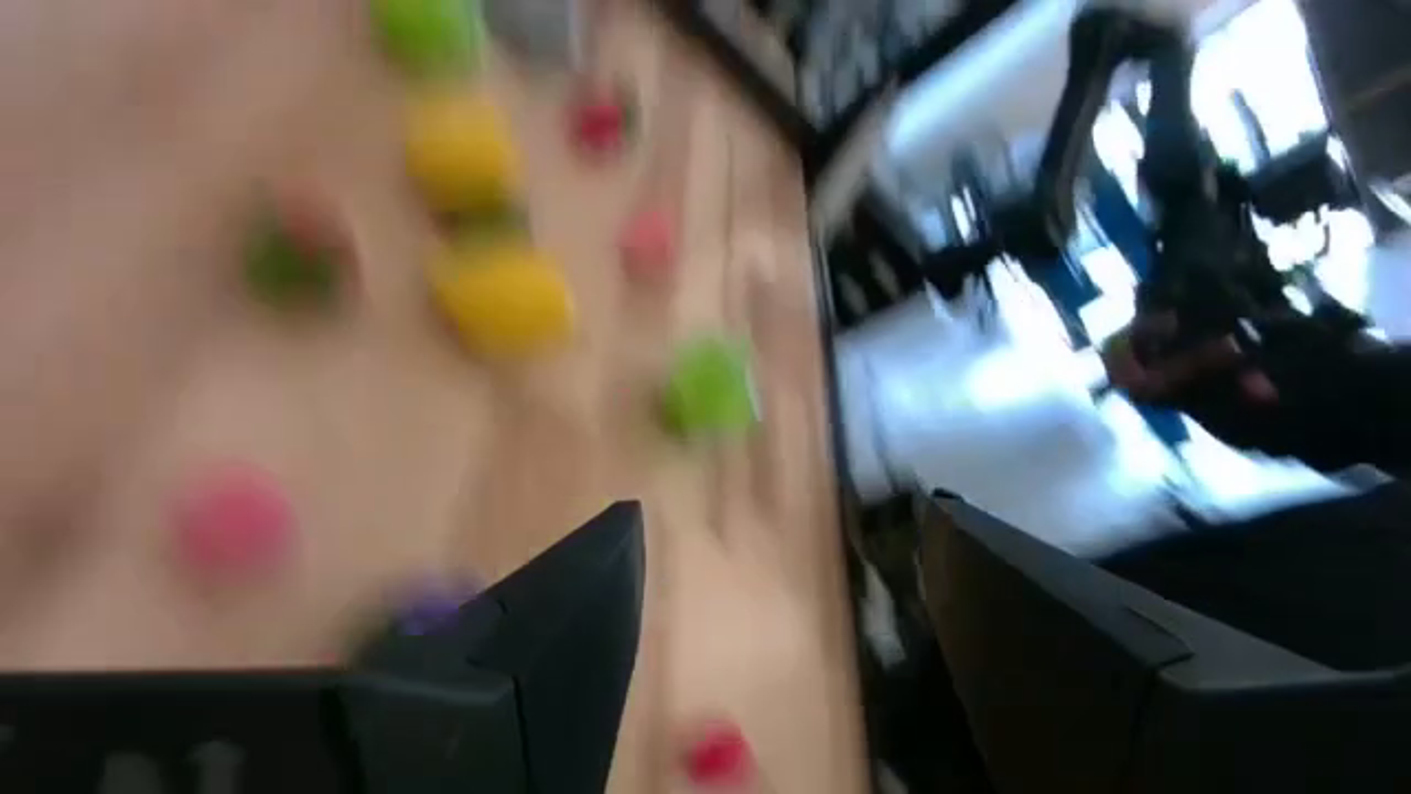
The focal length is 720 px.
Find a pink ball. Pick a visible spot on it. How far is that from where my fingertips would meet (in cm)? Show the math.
Where the fingertips would meet: pixel (779, 529), depth ≈ 11.0 cm
Pink ball: pixel (232, 510), depth ≈ 19.1 cm
Forward = object depth - fingertip depth = 19.1 - 11.0 = 8.1 cm
Right of the fingertips ≈ -13.9 cm
Down from the fingertips ≈ 0.9 cm
Distance = √(forward² + right² + down²) = √(8.1² + (-13.9)² + 0.9²) = 16.1 cm
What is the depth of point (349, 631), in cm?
20.7
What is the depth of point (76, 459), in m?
0.177
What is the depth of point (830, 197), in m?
0.660
